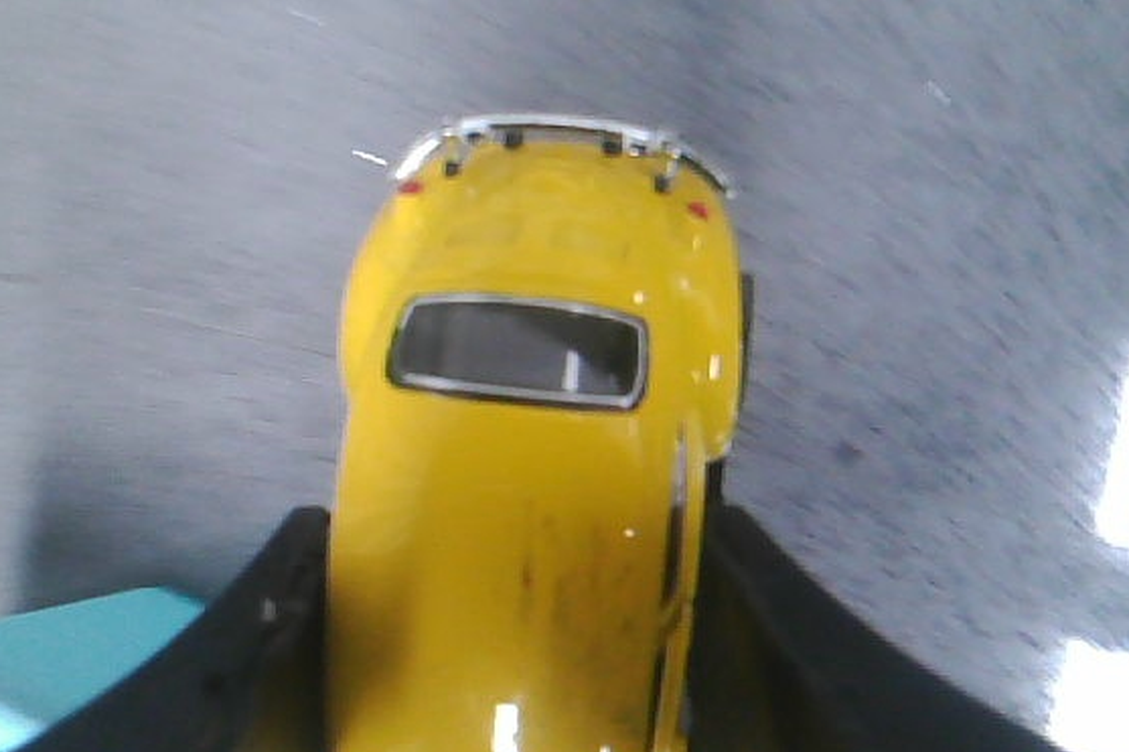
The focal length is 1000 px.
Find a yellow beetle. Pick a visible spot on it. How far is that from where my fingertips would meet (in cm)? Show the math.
Where the fingertips would meet: pixel (510, 631), depth ≈ 11.6 cm
Yellow beetle: pixel (546, 337), depth ≈ 9.8 cm
Ahead = object depth − fingertip depth = 9.8 − 11.6 = -1.8 cm
Right of the fingertips ≈ 0.4 cm
Down from the fingertips ≈ -3.4 cm
Straight-line distance = √(ahead² + right² + down²) = √((-1.8)² + 0.4² + (-3.4)²) = 3.9 cm
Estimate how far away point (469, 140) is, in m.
0.120
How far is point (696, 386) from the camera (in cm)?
10.4
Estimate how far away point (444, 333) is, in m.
0.100
